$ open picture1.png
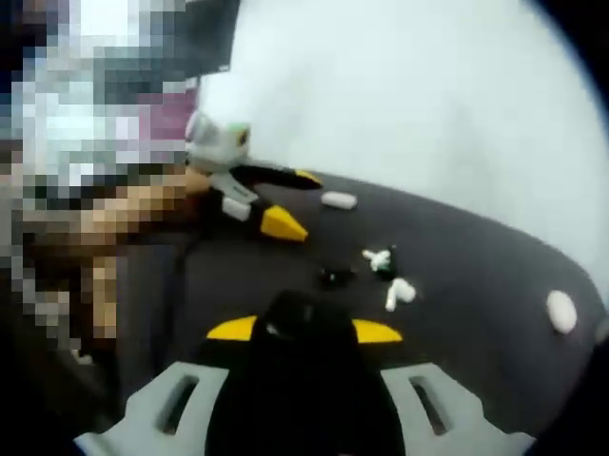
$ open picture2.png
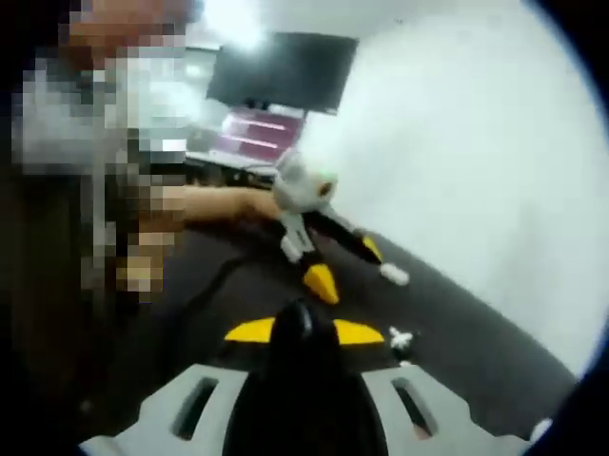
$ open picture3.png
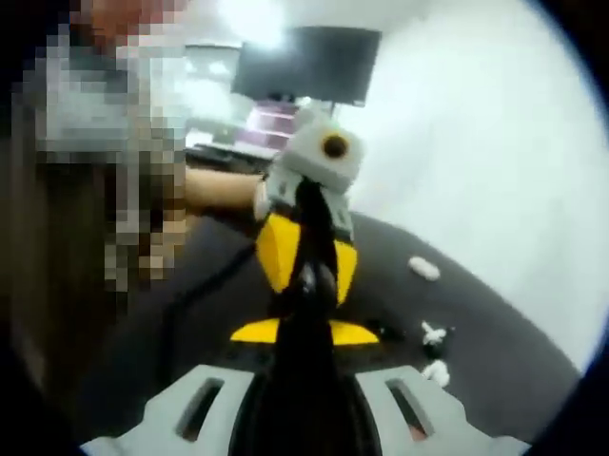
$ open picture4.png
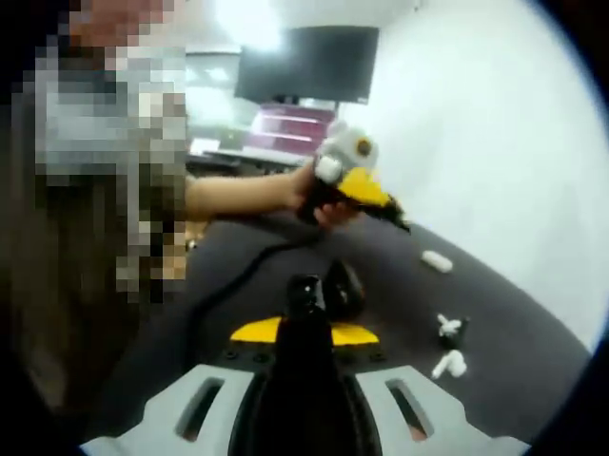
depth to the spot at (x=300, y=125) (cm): 74.8
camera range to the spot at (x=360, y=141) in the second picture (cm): 107.1
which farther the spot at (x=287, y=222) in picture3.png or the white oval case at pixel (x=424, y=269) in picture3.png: white oval case at pixel (x=424, y=269) in picture3.png
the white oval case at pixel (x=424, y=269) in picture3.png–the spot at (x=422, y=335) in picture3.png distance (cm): 18.4
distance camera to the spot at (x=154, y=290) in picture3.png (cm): 10.7
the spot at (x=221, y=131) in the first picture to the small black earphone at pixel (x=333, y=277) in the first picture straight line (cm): 20.1
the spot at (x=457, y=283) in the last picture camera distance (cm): 24.7
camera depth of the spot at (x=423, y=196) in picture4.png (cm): 74.4
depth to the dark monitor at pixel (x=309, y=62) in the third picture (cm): 60.8
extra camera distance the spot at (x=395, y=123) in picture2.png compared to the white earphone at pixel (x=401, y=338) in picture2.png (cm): 65.1
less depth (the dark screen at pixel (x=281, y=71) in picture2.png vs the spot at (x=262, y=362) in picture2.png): spot at (x=262, y=362) in picture2.png
